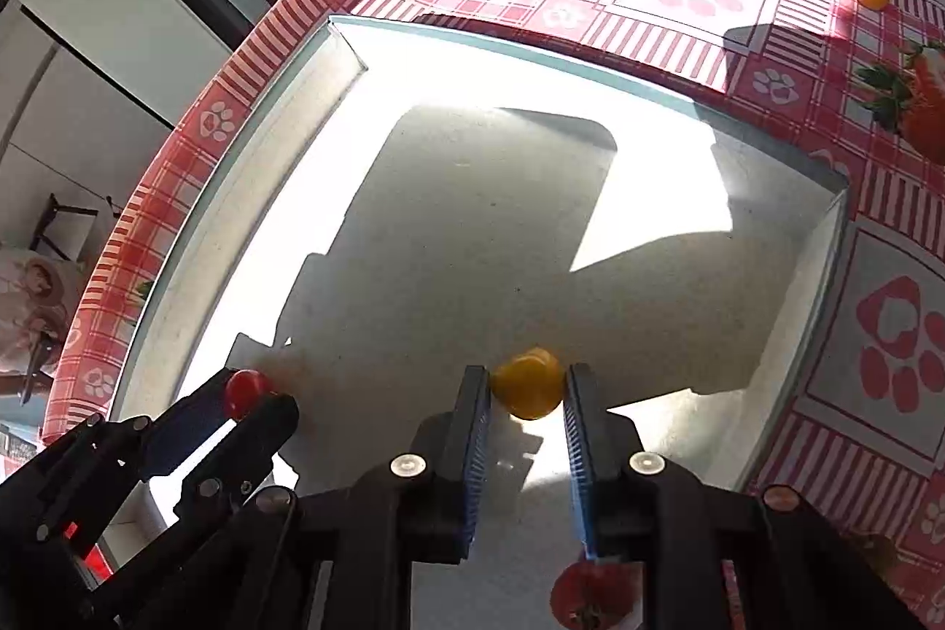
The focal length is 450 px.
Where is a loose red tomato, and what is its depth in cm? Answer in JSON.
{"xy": [593, 598], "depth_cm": 9.1}
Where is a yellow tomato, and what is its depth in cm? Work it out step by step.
Position in the image: (528, 384)
Endpoints: (499, 403), (563, 368)
Size in the image = √((563 - 499)² + (403 - 368)²) = 73 px
Physical size ≈ 2.0 cm
Depth = focal length · physical size / size in the image = 450 · 2.0 / 73 = 12.3 cm
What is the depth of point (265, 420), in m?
0.122
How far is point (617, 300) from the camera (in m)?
0.133
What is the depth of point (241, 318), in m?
0.164
